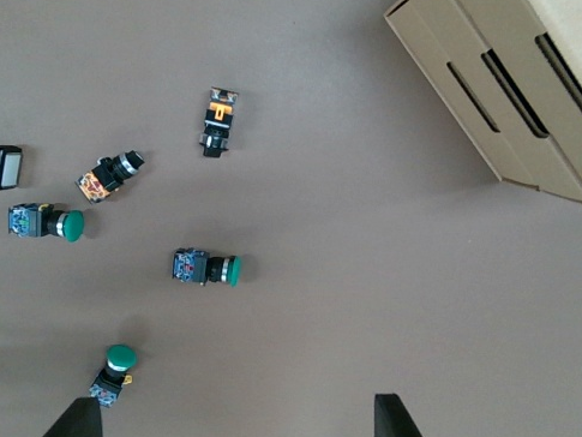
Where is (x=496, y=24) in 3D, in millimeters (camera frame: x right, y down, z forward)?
(147, -139, 343)

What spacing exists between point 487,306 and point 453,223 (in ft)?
0.408

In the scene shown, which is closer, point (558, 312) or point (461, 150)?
point (461, 150)

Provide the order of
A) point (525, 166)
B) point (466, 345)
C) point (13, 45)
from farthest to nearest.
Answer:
1. point (466, 345)
2. point (13, 45)
3. point (525, 166)

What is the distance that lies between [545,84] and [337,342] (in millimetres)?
393

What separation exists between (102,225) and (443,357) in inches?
18.72

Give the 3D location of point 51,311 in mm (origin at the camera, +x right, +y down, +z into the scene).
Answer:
(-312, 121, 583)

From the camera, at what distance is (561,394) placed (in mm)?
646

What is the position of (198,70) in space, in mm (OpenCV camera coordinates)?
(-106, -169, 530)

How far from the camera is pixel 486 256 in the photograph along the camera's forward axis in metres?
0.597

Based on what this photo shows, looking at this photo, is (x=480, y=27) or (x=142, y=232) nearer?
(x=480, y=27)

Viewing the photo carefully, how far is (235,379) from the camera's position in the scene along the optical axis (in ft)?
2.025

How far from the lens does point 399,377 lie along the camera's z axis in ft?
2.061

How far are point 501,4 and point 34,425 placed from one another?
72.3 centimetres

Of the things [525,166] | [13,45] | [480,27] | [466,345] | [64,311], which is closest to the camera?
[480,27]

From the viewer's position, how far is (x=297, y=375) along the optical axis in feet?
2.033

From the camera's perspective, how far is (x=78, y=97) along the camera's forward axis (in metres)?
0.529

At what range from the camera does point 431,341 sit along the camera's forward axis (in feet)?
2.030

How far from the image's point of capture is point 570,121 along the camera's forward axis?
350 mm

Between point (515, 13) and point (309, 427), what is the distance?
0.550 meters

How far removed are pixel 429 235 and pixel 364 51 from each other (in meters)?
0.235

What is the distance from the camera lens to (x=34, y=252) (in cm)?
56.5

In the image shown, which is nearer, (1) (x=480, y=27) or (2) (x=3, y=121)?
(1) (x=480, y=27)
